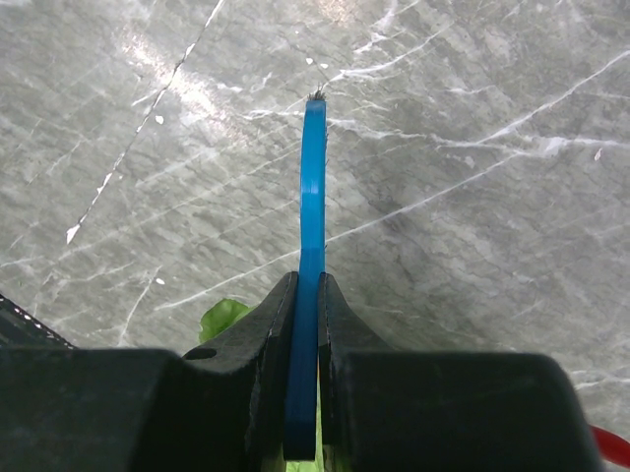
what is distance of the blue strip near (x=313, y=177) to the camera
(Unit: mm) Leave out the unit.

140

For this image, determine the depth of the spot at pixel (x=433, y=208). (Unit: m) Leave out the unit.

0.291

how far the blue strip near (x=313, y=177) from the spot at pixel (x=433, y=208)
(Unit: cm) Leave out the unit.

17.3

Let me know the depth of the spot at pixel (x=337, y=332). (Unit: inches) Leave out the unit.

3.5

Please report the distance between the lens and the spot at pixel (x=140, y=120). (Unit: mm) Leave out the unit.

293

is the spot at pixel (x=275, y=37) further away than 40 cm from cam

No

